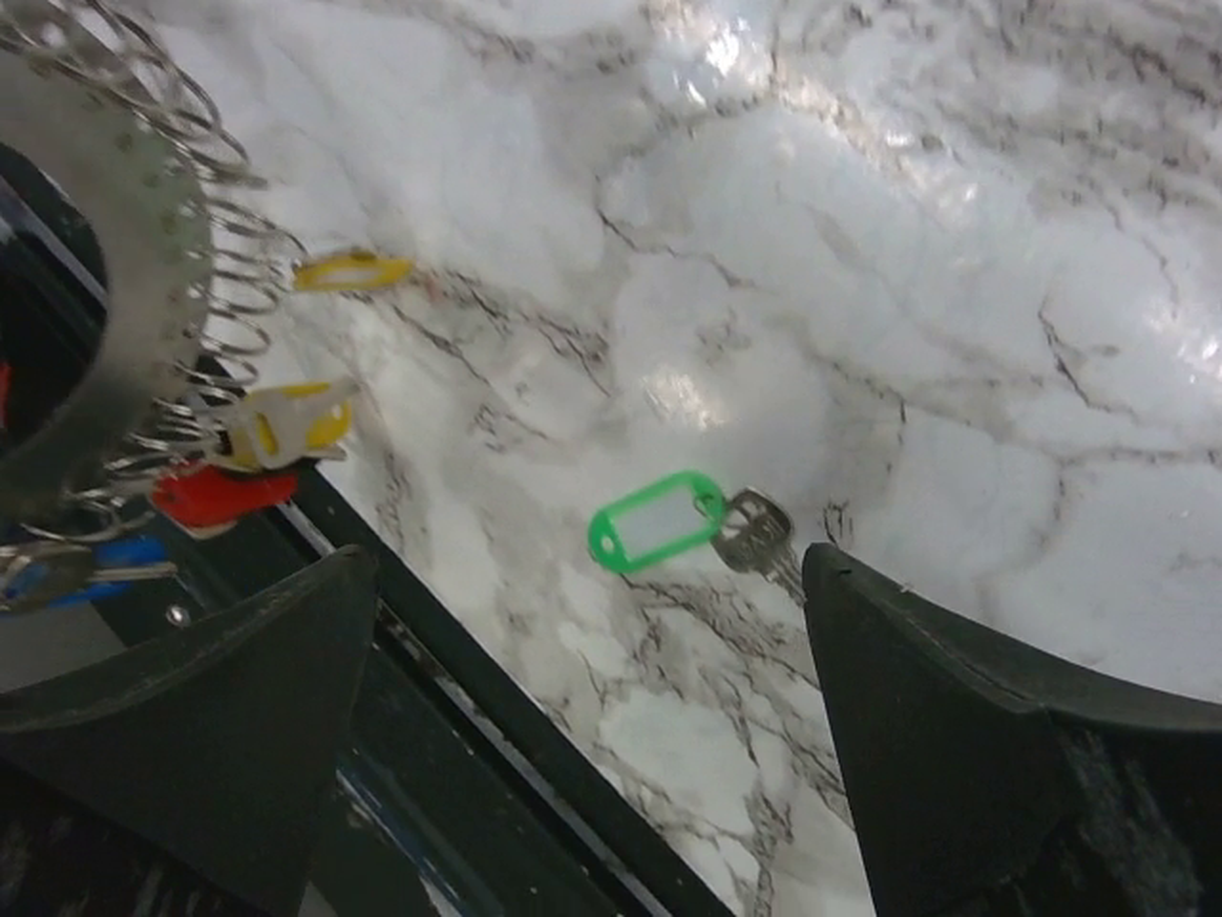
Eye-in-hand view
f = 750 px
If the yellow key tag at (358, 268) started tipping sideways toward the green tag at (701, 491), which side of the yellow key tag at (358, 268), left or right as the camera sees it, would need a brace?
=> Right
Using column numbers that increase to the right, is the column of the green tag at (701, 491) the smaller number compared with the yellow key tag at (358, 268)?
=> No
